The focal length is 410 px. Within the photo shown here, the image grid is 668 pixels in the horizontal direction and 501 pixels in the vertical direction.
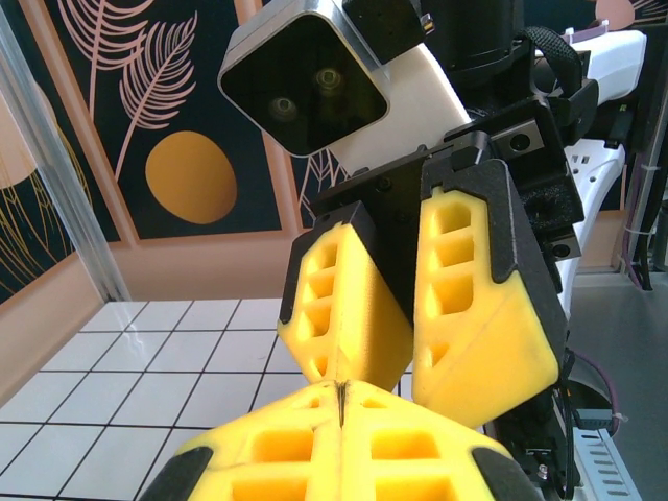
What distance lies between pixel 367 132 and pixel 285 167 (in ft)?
2.000

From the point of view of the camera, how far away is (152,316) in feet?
2.582

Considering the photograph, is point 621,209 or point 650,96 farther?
point 621,209

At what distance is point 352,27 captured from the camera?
0.390 ft

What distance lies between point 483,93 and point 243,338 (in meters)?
0.589

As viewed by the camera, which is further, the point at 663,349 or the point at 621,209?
the point at 621,209

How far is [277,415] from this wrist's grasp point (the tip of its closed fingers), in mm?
23

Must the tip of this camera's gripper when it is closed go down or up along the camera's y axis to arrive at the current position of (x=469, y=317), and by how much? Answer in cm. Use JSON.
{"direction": "up", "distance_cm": 1.9}

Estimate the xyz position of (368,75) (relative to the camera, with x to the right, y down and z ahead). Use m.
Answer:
(0.011, -0.055, 0.127)

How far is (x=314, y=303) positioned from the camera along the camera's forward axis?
5.00 inches

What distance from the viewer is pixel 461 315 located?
0.095 m

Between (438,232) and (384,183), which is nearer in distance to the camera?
(438,232)

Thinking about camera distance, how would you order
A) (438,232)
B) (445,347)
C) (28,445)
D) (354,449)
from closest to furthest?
(354,449), (445,347), (438,232), (28,445)

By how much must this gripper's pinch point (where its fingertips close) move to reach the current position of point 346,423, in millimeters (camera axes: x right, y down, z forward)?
(1, -5, -22)

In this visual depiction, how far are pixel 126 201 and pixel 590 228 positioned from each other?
78.0 cm

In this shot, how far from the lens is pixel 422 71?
132mm

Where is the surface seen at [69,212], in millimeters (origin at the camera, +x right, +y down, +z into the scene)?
(-519, -80, 809)

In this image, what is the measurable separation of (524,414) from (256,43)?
484mm

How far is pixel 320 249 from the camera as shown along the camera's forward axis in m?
0.139

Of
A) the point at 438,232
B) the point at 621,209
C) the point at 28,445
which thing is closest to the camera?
the point at 438,232

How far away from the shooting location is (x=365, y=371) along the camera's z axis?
0.119m

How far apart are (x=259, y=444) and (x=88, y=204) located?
89.5 cm

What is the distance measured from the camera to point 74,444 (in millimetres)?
545

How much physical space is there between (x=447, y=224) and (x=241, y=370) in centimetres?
57.2

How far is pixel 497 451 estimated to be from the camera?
0.063 m

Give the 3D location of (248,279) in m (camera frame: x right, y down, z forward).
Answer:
(-0.171, 0.054, 0.854)

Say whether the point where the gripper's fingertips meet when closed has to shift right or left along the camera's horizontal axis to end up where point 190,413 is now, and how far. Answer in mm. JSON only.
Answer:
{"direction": "left", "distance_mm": 197}
